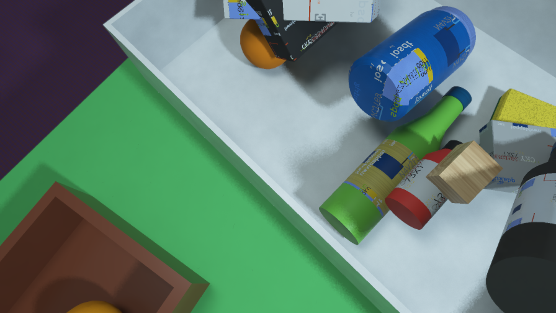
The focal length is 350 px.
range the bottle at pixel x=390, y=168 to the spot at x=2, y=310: 0.48 m
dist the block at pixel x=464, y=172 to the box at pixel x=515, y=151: 0.11 m
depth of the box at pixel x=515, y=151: 0.39 m
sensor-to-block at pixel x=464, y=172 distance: 0.33 m
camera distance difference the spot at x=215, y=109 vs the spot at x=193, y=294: 0.12 m
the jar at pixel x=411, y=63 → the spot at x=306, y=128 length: 0.17 m
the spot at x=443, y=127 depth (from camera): 0.42 m
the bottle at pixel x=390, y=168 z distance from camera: 0.39 m
